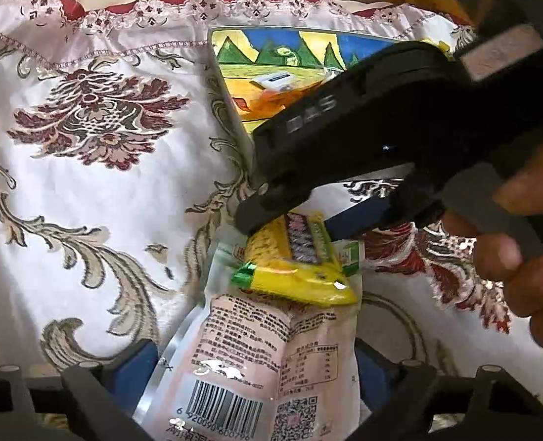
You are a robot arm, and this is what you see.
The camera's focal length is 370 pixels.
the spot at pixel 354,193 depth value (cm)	28.9
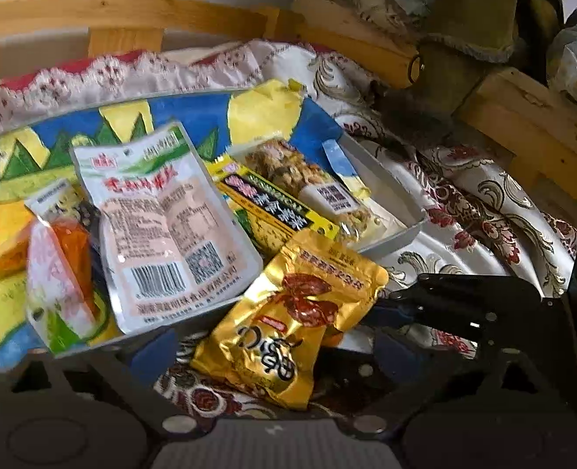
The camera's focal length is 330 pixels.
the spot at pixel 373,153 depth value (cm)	35.6
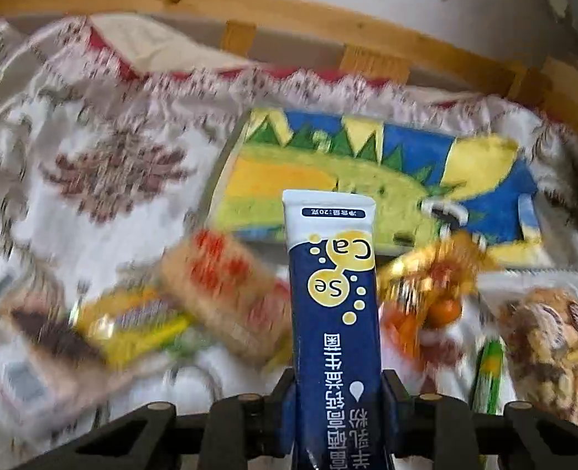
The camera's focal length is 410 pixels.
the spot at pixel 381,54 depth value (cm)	60.3
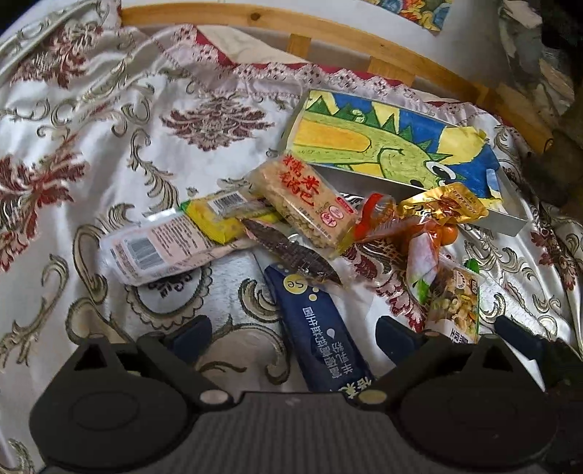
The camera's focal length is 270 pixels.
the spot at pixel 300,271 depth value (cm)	18.2
